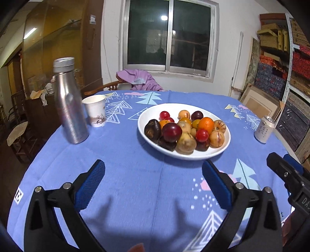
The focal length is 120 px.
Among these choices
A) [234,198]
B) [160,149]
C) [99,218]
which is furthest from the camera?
[160,149]

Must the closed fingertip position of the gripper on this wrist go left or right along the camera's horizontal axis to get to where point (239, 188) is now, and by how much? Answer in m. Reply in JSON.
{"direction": "right", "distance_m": 0.059}

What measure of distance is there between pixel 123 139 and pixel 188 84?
4.208 feet

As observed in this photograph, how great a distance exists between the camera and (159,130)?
25.8cm

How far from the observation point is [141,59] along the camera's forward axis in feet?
4.367

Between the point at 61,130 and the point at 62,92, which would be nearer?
the point at 62,92

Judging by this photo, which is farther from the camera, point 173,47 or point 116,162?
point 173,47

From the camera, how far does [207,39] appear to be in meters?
1.078

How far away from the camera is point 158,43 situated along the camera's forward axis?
1.192 meters

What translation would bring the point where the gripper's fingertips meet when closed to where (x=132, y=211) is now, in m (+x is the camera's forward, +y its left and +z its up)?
(0.023, 0.033, -0.099)

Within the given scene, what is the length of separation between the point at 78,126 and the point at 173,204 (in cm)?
27.2

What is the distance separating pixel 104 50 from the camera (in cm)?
110.9

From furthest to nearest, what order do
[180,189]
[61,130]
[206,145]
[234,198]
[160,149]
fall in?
[61,130] > [206,145] > [160,149] > [180,189] > [234,198]

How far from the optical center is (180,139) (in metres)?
0.238

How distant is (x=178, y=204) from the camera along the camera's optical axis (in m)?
0.167

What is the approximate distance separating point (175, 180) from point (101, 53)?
1.497 meters

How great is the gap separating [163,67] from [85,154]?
141.3cm

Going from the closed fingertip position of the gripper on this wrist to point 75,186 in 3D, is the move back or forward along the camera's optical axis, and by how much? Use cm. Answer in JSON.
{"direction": "back", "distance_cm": 6.8}

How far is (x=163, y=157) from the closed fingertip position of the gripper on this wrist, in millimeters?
129

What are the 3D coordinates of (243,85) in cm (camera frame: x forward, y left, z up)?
(120.9, -123.6, 57.4)

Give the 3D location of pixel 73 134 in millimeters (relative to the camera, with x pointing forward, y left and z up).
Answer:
(255, 204, -18)

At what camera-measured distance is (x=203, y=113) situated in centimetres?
38.1

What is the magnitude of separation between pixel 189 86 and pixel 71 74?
136.2 cm

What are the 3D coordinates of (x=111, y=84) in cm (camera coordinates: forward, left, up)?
(105.4, 39.8, 41.8)

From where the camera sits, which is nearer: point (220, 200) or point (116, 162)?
point (220, 200)

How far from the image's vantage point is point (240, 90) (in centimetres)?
124.4

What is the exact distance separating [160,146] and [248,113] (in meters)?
0.535
